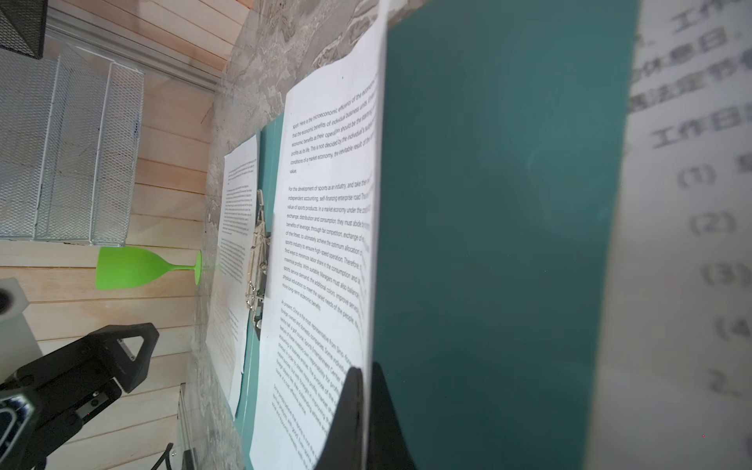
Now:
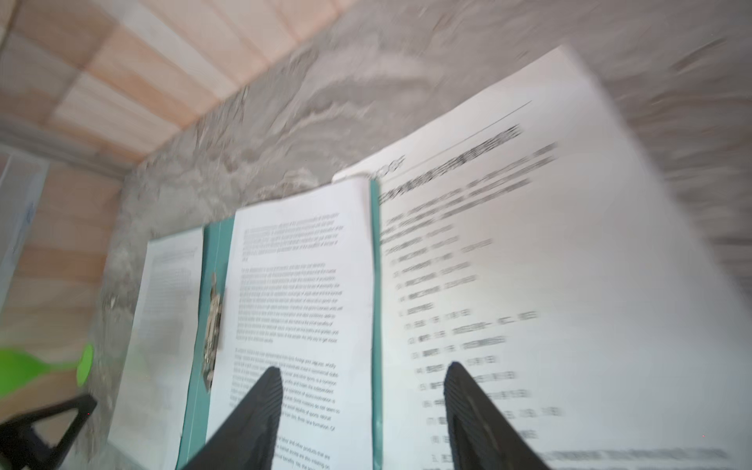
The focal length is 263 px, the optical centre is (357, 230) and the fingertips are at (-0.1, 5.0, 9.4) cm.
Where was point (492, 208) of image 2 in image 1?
out of view
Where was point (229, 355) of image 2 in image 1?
[276, 307]
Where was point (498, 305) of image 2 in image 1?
out of view
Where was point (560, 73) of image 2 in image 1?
out of view
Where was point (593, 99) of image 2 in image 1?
out of view
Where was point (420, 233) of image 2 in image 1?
out of view
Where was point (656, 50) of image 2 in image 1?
out of view
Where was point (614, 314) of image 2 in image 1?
out of view
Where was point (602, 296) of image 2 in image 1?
out of view
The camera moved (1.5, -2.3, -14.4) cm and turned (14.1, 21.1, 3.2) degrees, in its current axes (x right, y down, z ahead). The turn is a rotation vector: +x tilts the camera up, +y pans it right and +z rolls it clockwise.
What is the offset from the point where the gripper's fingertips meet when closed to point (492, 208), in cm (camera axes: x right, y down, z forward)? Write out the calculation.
Same point in image 1: out of view, so can't triangulate
Depth ≈ 19.1 cm
Right of the camera = (x - centre x) × depth / focal length = (492 - 357) × 19.1 / 263 = 9.8 cm
Down from the camera = (y - centre y) × depth / focal length = (208 - 230) × 19.1 / 263 = -1.6 cm
Offset = (right, down, depth) - fingertips = (9.8, -1.6, 19.1) - (-0.1, 5.0, 9.4) = (9.9, -6.6, 9.7) cm
Between the fingers? no
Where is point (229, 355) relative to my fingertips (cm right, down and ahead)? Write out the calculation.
Same point in image 1: (276, 307)
Lens distortion: small
Without the rotation = (276, 307) rotated by (-14.1, -21.1, -3.2) degrees = (137, 424)
Shift in x = 137 - 229 = -92 px
Pixels from centre = 137 - 357 = -220 px
Depth = (focal length × move right - pixels from centre × move ahead) / shift = (263 × 1.5 - (-220) × (-14.4)) / (-92) = (394.5 - 3168) / (-92) = -2773.5 / (-92) = 30.1 cm
Right of the camera ≈ -14.7 cm
Down from the camera ≈ 13.4 cm
Offset = (right, down, depth) - fingertips = (-14.7, 13.4, 30.1) - (-0.1, 5.0, 9.4) = (-14.6, 8.4, 20.7) cm
Between the fingers? no
